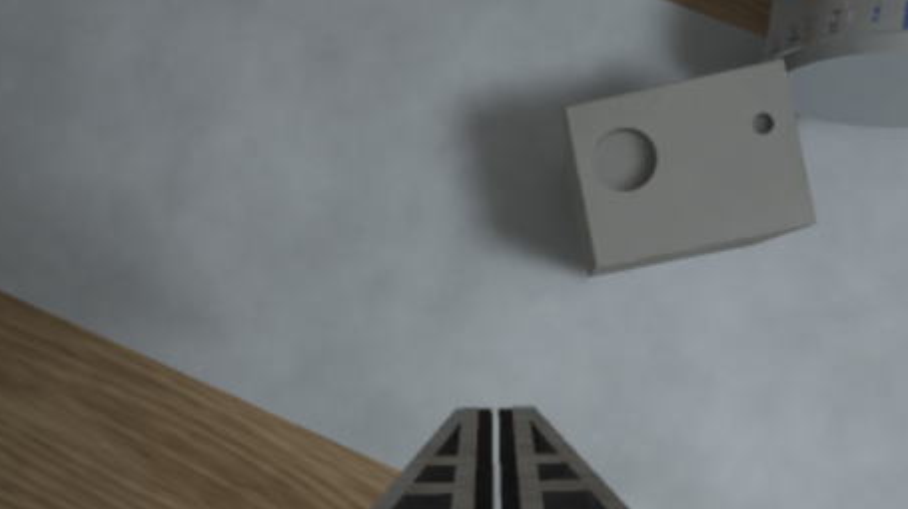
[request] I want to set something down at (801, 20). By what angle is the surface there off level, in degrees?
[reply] Approximately 64°
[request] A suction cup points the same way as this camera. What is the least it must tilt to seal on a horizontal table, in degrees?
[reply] Approximately 10°
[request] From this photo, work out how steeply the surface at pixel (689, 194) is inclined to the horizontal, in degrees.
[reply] Approximately 0°
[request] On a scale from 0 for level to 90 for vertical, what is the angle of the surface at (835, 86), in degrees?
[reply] Approximately 90°
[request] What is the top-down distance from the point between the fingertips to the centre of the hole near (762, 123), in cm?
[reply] Approximately 10.4 cm
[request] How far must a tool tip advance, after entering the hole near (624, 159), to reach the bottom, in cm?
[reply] Approximately 0.6 cm
